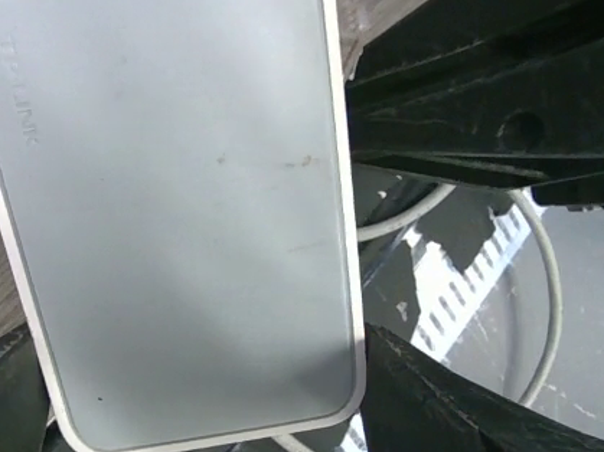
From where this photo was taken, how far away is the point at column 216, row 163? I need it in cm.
Around 11.9 cm.
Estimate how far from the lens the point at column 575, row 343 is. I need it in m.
Looks like 0.409 m.
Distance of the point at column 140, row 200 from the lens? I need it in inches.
Somewhere near 4.6 in.
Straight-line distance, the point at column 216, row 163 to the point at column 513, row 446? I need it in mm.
About 70 mm.
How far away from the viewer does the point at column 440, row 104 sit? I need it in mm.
Depth: 143 mm.
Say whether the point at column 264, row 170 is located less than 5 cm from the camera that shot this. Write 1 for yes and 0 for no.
0
